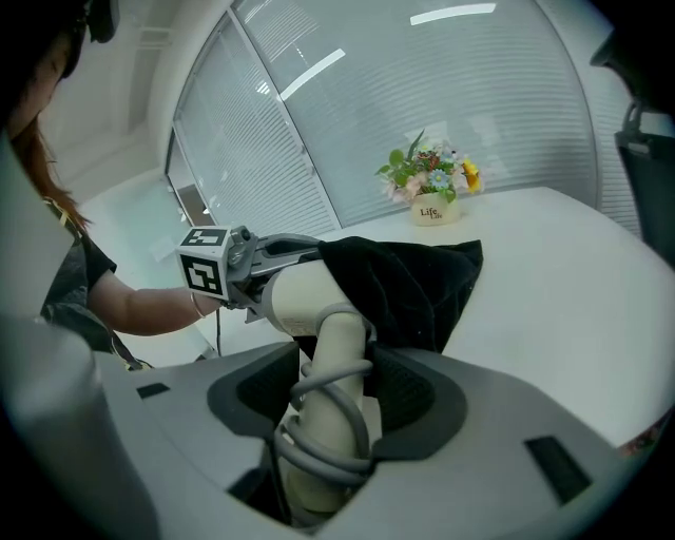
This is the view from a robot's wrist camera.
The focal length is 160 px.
what depth is the spot at (452, 233) at
[cm] Just the number.
28.1

Which is the more faraway one, the spot at (247, 227) or the spot at (347, 323)?
spot at (247, 227)

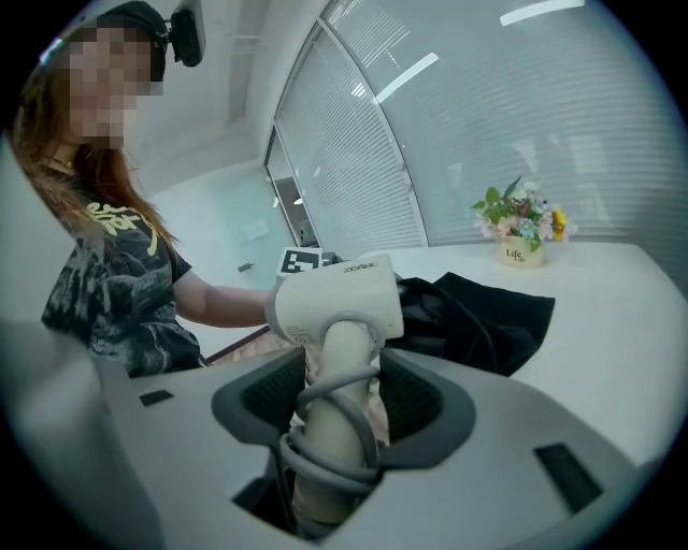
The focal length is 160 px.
what depth is the spot at (388, 141) at
[cm] Just the number.
59.2

Which is the more faraway one, the spot at (329, 411) or the spot at (275, 155)?
spot at (275, 155)

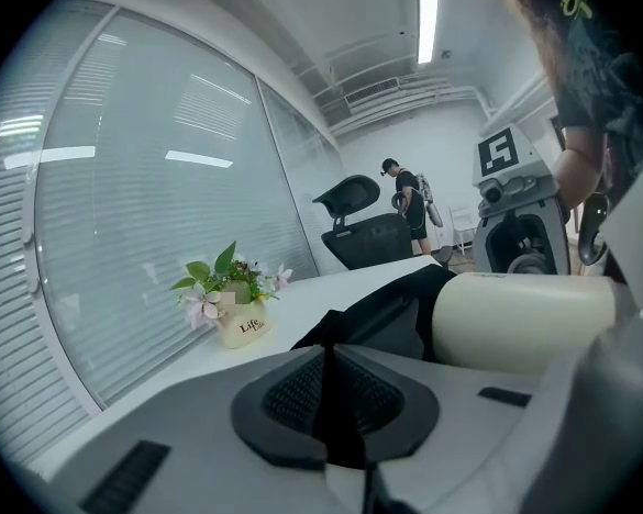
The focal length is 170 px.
what depth is the spot at (332, 118) at
[cm] Just the number.
251.6

Which is the more faraway one, the spot at (325, 141) or the spot at (254, 294)?
spot at (325, 141)

